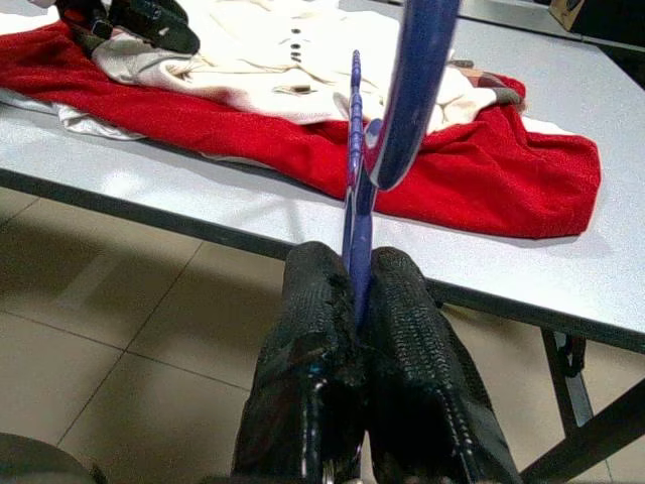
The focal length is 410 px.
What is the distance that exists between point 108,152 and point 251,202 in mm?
114

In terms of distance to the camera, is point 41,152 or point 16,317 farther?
point 16,317

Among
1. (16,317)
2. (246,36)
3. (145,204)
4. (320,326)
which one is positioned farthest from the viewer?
(16,317)

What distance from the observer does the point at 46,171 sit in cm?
26.4

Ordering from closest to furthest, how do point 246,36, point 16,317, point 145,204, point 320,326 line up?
point 320,326
point 145,204
point 246,36
point 16,317

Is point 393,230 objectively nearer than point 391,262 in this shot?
No

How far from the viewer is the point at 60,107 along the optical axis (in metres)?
0.303

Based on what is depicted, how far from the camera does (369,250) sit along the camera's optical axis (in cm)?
8.3

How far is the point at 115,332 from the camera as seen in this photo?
963 mm

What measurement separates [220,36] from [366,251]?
0.395 metres

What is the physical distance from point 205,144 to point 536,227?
0.779 feet

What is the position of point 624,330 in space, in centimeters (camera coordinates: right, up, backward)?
(18.1, -5.2, -23.9)

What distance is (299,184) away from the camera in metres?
0.281

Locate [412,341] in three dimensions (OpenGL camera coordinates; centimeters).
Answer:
(1.4, -1.5, -6.2)

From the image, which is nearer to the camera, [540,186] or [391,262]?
[391,262]

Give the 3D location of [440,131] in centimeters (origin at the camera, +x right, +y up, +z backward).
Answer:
(10.2, 9.4, -34.2)

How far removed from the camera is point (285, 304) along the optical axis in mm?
71

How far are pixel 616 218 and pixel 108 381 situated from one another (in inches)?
37.42

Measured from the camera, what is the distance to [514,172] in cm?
30.3

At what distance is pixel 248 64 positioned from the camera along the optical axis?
368 mm

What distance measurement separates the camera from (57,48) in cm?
32.9

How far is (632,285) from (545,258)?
5.6 cm

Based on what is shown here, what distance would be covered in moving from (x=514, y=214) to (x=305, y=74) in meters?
0.219
